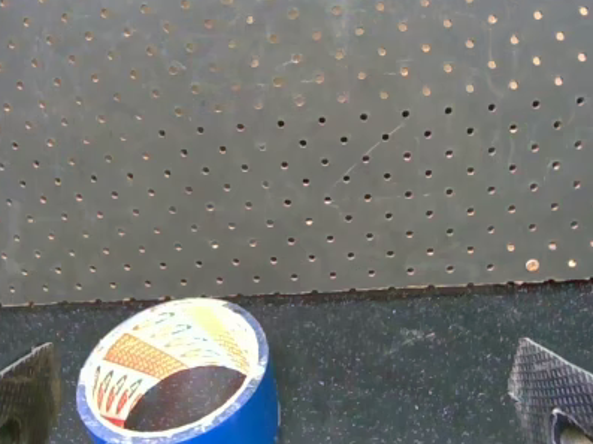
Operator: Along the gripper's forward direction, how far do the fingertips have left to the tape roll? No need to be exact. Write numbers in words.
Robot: Eleven centimetres.
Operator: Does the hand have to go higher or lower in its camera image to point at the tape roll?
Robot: Down.
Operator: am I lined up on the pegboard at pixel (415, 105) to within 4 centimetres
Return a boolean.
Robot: False
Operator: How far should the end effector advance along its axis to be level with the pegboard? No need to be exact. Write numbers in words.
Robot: Twenty-two centimetres.
